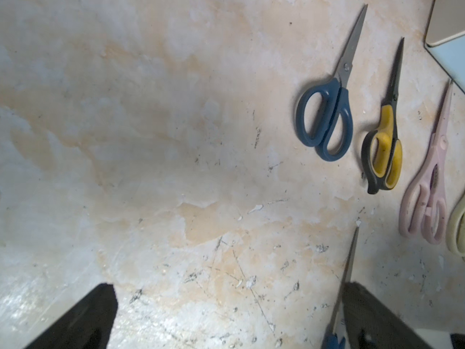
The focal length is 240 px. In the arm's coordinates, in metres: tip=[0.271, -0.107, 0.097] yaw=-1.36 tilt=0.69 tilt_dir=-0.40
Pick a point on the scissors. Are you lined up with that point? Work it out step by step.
Scissors: pixel (334, 106)
Spot straight below the gripper: (184, 242)
Error right in the image ≈ 0.131 m
Error up in the image ≈ 0.103 m
Image right, in the arm's axes = (cos(yaw), sin(yaw)) = (cos(-1.36), sin(-1.36)) = (0.209, -0.978)
Image up, in the arm's axes = (-sin(yaw), cos(yaw)) = (0.978, 0.209)
Move = error right × image right + error up × image up = 0.131 × (0.209, -0.978) + 0.103 × (0.978, 0.209) = (0.128, -0.107) m
Goal = tip + move = (0.271, -0.107) + (0.128, -0.107) = (0.399, -0.214) m
Length of the move = √(0.128² + (-0.107)²) = 0.167 m
Lined up (within 0.02 m)? 0.167 ≥ 0.02, so no
